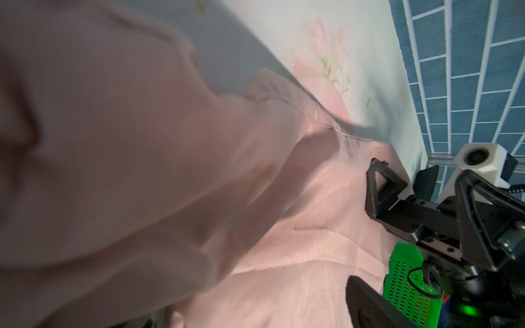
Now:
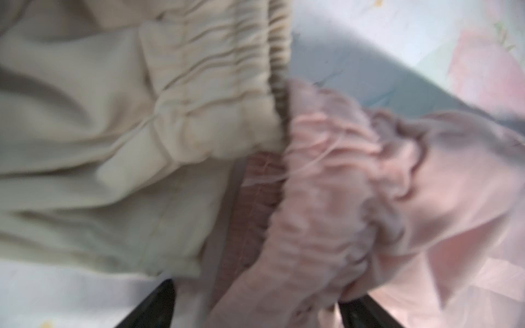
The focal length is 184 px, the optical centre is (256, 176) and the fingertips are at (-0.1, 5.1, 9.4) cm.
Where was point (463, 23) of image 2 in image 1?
[296, 54]
